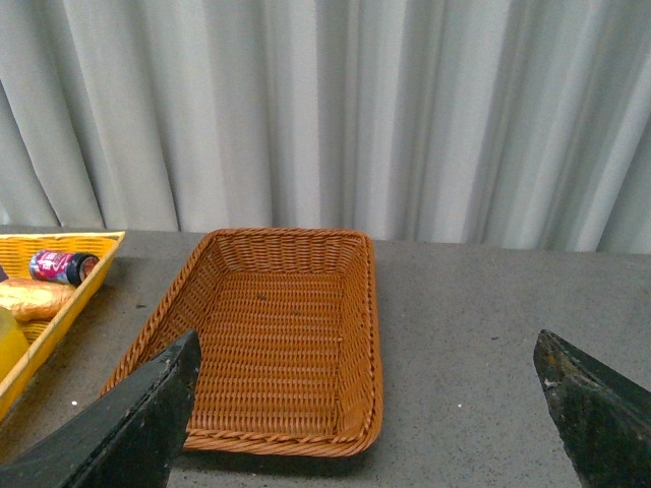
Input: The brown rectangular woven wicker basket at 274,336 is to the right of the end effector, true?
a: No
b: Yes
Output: a
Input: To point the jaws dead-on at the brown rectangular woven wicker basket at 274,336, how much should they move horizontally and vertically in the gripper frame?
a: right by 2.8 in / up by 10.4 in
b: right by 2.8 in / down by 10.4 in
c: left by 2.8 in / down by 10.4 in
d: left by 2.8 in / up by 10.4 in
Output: c
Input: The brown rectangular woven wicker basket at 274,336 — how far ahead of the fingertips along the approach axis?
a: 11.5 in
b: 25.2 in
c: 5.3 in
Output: a
